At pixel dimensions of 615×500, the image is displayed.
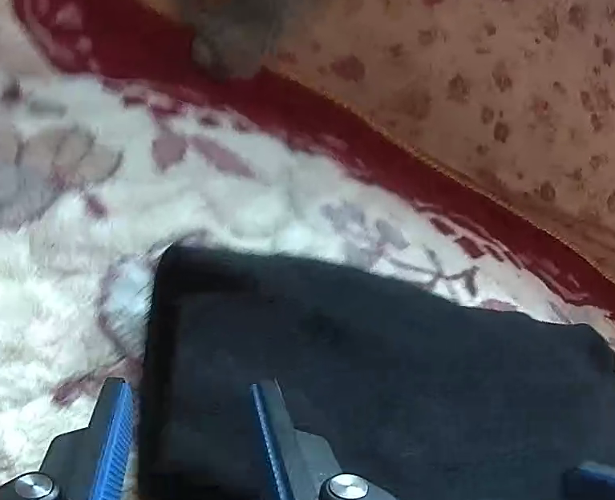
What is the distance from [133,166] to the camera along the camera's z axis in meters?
0.27

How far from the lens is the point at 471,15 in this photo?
0.48 meters

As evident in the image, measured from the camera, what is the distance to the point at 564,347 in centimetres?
28.4

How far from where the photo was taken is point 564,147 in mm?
519

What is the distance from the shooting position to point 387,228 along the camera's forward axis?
342 millimetres

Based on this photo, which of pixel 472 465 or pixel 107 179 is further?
pixel 107 179

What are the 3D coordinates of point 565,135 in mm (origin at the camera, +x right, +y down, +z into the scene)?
(312, -134, 518)

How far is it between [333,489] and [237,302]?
0.357ft

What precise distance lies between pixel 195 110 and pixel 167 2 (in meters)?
0.15

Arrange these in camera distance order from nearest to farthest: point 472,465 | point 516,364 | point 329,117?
1. point 472,465
2. point 516,364
3. point 329,117

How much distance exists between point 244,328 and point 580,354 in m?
0.24

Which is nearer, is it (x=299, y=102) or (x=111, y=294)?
(x=111, y=294)

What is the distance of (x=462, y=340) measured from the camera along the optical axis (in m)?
0.23

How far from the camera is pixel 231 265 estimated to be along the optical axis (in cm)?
18.7

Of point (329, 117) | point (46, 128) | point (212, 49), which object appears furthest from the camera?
point (329, 117)

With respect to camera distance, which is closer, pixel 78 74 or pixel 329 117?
pixel 78 74

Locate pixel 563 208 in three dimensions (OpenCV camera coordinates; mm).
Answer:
(308, -51, 530)

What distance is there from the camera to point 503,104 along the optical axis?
0.50m

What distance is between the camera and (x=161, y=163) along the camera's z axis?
286mm

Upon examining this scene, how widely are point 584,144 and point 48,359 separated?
59.3cm

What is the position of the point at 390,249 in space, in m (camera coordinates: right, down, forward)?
(0.055, -0.001, 0.323)

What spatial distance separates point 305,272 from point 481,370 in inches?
4.08

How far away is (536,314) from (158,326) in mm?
312
